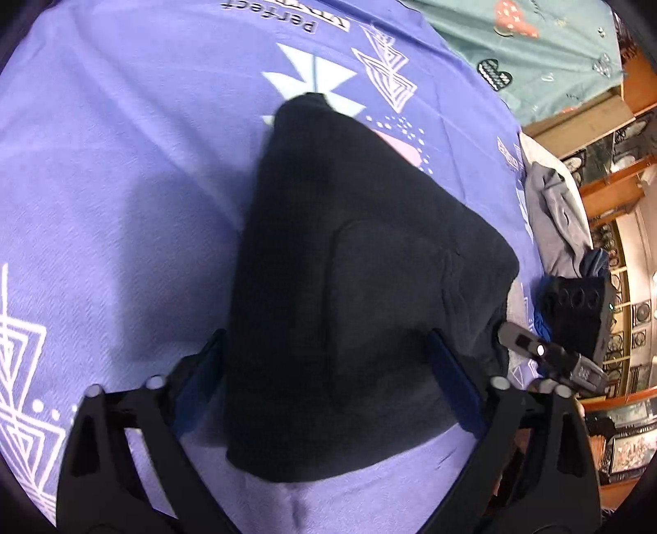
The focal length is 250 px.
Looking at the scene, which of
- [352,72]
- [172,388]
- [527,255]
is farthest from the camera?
[527,255]

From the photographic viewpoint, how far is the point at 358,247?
0.12 metres

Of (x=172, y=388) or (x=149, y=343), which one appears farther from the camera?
(x=149, y=343)

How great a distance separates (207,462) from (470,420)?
0.416ft

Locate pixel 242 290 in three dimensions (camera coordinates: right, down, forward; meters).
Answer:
(-0.038, 0.013, 0.108)

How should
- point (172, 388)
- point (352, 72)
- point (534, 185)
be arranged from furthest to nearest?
point (534, 185) > point (352, 72) > point (172, 388)

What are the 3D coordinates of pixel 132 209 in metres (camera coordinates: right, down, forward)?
(-0.100, -0.027, 0.098)

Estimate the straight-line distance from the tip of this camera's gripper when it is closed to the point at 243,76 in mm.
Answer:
186

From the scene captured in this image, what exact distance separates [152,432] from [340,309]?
0.288 ft

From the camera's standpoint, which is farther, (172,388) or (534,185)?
(534,185)

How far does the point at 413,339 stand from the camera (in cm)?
12.5

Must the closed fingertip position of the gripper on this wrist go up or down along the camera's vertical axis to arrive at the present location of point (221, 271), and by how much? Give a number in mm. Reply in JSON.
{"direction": "up", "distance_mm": 30}

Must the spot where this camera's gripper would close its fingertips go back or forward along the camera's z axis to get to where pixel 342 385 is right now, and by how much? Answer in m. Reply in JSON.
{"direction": "back", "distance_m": 0.026}

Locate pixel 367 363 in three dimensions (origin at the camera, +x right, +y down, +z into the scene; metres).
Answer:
(0.018, 0.048, 0.111)

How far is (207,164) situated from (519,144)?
2.906 feet

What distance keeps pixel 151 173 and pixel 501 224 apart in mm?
452

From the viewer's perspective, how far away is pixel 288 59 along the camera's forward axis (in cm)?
16.9

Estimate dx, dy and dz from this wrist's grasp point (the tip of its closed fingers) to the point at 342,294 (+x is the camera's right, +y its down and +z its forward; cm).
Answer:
(0.7, -2.0, -1.9)

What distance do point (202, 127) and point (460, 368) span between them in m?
0.18

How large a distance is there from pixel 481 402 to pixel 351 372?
2.34 inches

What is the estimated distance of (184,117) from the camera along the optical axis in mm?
119

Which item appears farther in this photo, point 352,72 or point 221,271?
point 352,72

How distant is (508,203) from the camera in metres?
0.40

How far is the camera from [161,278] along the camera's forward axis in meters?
0.10

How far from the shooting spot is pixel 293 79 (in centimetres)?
16.9

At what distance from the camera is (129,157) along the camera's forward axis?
0.325 feet

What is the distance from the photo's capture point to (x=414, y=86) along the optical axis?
0.27 m
